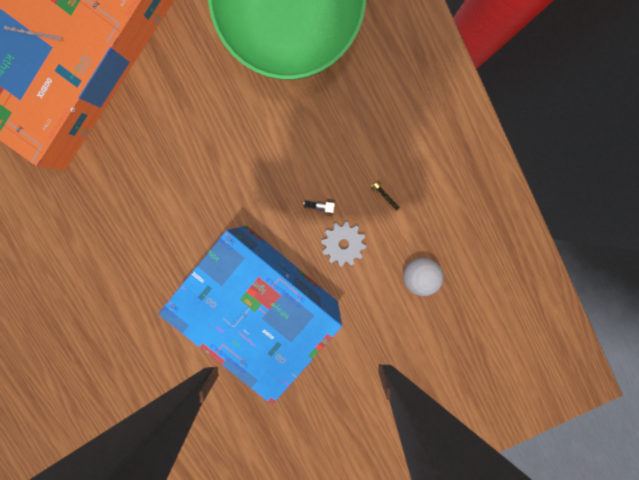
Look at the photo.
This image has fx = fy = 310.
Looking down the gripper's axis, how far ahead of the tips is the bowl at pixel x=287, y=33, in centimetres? 22.5 centimetres
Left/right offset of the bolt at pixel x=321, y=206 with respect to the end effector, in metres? Right 0.010 metres
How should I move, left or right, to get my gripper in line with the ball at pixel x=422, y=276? Right
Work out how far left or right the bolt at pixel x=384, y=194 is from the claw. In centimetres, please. Right 7.7 centimetres
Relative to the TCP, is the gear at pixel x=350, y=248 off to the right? Yes
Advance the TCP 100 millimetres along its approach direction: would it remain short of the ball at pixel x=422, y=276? Yes
